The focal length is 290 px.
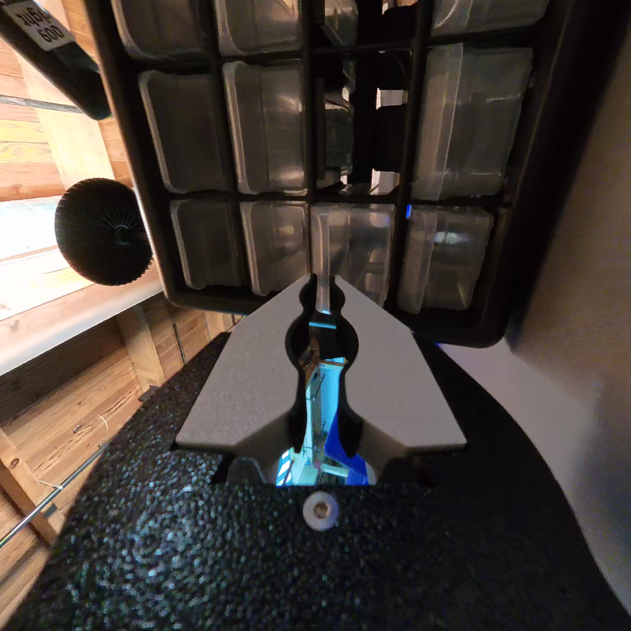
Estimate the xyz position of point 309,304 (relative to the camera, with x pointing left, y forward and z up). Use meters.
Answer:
(0.002, 0.122, 0.005)

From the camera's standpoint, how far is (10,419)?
2.263 metres

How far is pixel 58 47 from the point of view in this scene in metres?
0.249

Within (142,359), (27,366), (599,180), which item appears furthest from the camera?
(142,359)

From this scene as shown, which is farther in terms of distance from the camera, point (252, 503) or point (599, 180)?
point (599, 180)

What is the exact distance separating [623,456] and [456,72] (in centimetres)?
13.2

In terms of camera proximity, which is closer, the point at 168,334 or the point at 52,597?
the point at 52,597

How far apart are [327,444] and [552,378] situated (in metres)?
0.396

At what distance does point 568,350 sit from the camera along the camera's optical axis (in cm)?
10.1

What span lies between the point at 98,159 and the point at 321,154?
2.852 m

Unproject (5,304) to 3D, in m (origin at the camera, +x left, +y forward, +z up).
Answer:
(1.736, 1.703, 0.063)

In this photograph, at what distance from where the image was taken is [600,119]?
96 mm

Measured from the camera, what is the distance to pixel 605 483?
0.079 meters

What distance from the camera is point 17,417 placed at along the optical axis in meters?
2.305

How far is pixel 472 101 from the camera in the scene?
11.1 cm

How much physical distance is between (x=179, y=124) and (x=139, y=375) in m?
3.694

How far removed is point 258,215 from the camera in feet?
0.526

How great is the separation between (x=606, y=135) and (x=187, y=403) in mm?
151

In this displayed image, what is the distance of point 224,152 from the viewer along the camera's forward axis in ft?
0.508

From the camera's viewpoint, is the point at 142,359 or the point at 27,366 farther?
the point at 142,359

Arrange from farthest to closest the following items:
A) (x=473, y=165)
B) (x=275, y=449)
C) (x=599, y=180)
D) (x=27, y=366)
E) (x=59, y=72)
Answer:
(x=27, y=366) > (x=59, y=72) > (x=473, y=165) > (x=599, y=180) > (x=275, y=449)

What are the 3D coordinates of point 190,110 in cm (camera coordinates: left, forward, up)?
(6.3, 14.9, 10.4)
